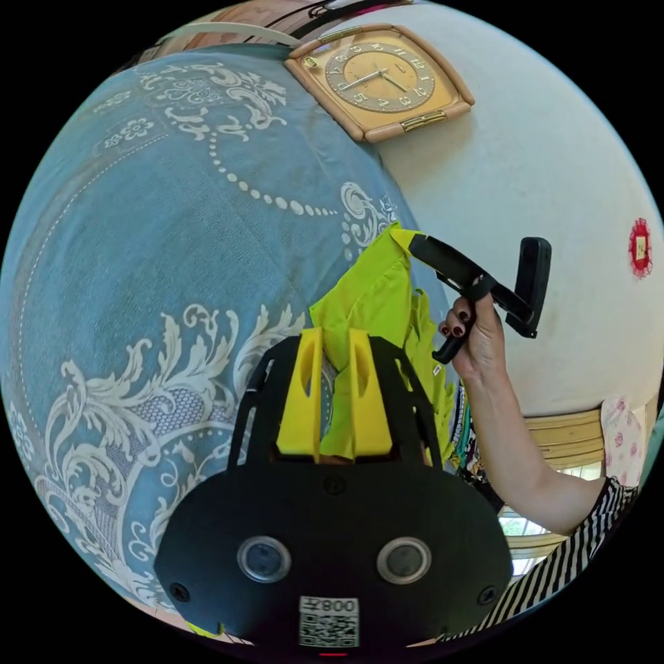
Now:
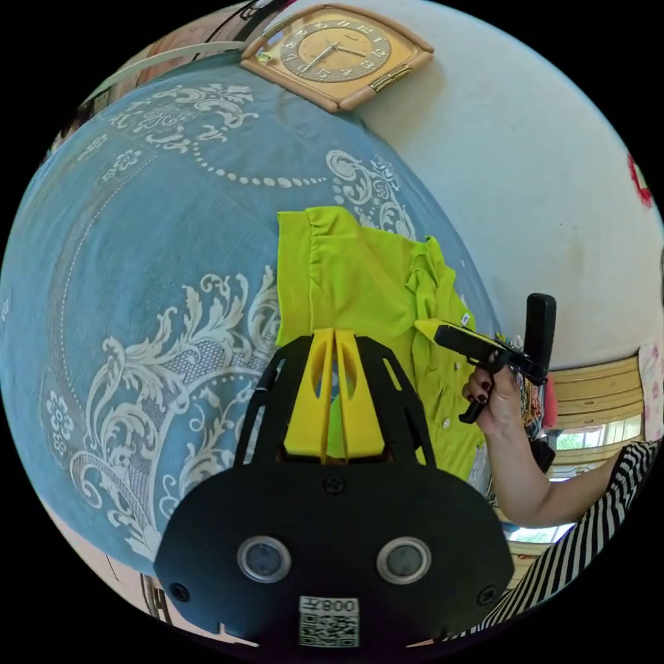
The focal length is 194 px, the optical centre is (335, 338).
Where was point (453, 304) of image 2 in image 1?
[428, 357]
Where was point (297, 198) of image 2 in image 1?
[305, 229]
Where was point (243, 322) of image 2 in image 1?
[228, 371]
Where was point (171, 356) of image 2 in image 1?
[140, 400]
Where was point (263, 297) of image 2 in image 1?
[254, 342]
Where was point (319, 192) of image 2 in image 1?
[328, 226]
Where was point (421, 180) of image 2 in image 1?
[419, 227]
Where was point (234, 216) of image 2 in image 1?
[236, 236]
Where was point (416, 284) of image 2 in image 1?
[405, 338]
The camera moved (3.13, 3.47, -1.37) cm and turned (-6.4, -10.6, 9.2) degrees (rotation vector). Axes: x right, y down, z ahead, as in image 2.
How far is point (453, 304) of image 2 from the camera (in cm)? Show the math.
Same point in image 1: (428, 357)
Lens distortion: too large to triangulate
Depth ≈ 44.7 cm
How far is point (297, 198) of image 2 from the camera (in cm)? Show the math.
Same point in image 1: (305, 229)
Lens distortion: too large to triangulate
Depth ≈ 21.9 cm
